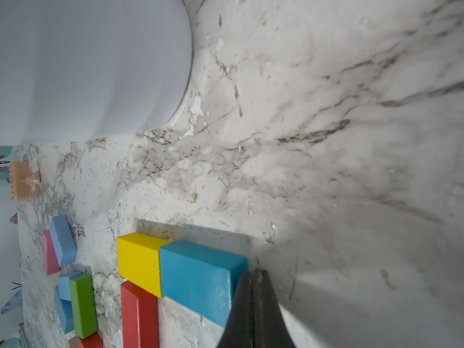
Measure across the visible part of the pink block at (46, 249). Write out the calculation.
True size ≈ 6.0 cm
Endpoints: (42, 234), (53, 273)
Apparent size = √((53 − 42)² + (273 − 234)²) = 41 px
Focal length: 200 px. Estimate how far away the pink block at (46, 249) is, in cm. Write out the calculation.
Distance = focal length × true size ÷ apparent size = 200 × 6.0 ÷ 41 = 29.3 cm
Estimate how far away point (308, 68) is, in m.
0.083
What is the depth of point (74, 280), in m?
0.228
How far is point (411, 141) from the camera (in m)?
0.065
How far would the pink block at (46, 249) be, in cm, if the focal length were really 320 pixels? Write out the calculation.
Distance = focal length × true size ÷ apparent size = 320 × 6.0 ÷ 41 = 46.8 cm
